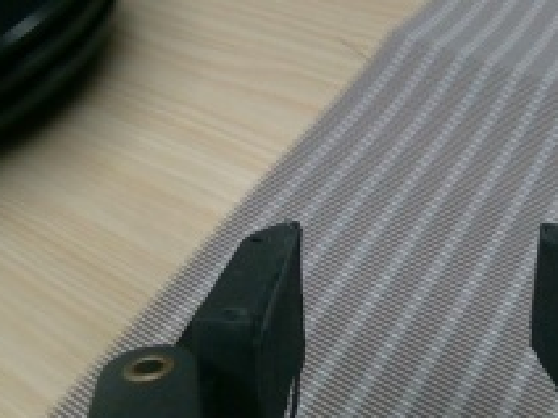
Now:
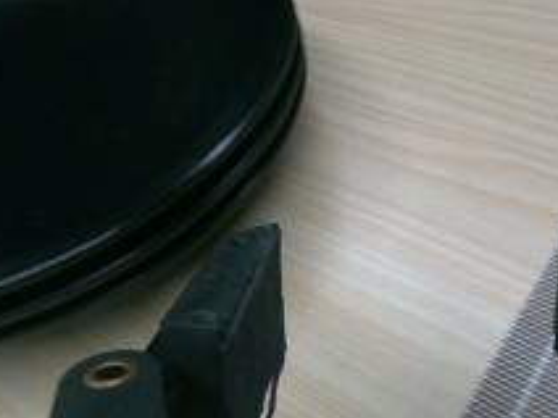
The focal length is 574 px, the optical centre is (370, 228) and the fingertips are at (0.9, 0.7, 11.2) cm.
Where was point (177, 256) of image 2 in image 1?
out of view
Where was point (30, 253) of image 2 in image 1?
out of view
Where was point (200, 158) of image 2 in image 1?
[1, 32]
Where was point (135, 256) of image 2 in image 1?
out of view
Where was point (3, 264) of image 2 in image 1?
out of view
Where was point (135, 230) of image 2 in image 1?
out of view
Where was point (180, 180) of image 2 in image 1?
out of view
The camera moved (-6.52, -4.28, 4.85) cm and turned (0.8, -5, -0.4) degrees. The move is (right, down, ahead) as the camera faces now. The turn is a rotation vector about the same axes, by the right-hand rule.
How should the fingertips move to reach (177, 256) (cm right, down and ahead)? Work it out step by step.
Same point in image 1: out of view, so can't triangulate
Depth ~ 16.9 cm
Right of the camera = (x - centre x) * depth / focal length = (177 - 370) * 16.9 / 574 = -5.7 cm
Down from the camera = (y - centre y) * depth / focal length = (256 - 228) * 16.9 / 574 = 0.8 cm
From the fingertips = (right, down, depth) - fingertips = (-5.7, 0.8, 16.9) - (0.9, 0.7, 11.2) = (-6.6, 0.1, 5.7) cm
Would the fingertips close on that exact spot? no
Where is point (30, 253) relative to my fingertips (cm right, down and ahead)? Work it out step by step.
Same point in image 1: out of view, so can't triangulate
Depth ~ 14.7 cm
Right of the camera = (x - centre x) * depth / focal length = (30 - 370) * 14.7 / 574 = -8.7 cm
Down from the camera = (y - centre y) * depth / focal length = (253 - 228) * 14.7 / 574 = 0.6 cm
From the fingertips = (right, down, depth) - fingertips = (-8.7, 0.6, 14.7) - (0.9, 0.7, 11.2) = (-9.6, -0.1, 3.5) cm
Would the fingertips close on that exact spot? no
